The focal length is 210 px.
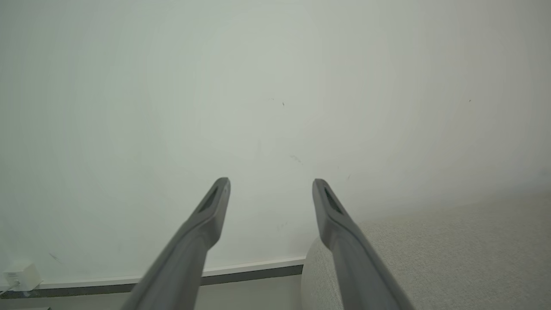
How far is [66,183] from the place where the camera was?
645 mm

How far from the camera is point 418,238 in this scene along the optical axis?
35.1cm

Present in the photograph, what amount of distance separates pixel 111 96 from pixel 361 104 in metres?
0.698

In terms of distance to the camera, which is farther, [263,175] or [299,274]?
[299,274]

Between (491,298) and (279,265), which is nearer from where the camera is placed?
(491,298)

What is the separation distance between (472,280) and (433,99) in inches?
20.74

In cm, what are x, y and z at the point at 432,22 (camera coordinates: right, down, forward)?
(42.2, -39.1, 52.8)

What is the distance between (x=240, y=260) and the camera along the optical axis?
2.465 feet

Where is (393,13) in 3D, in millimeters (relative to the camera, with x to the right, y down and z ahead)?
(311, -404, 522)

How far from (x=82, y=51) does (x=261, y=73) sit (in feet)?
1.548

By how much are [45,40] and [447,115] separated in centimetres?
113.6

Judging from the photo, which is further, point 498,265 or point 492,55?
point 492,55

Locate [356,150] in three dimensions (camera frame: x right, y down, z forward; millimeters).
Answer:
(253, -63, 635)

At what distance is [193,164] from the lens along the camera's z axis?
637 mm

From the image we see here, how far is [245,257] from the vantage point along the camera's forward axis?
0.748m

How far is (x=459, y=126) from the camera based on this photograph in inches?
24.24

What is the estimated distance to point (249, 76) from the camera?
1.855 feet

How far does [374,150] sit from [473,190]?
0.396 metres

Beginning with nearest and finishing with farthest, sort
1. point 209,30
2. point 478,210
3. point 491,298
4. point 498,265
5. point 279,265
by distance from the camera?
point 491,298 → point 498,265 → point 478,210 → point 209,30 → point 279,265

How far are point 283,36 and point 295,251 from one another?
2.195 ft

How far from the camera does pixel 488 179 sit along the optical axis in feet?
2.203

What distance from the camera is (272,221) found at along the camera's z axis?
705 mm

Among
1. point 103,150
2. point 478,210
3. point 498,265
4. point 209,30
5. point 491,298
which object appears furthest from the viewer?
point 103,150
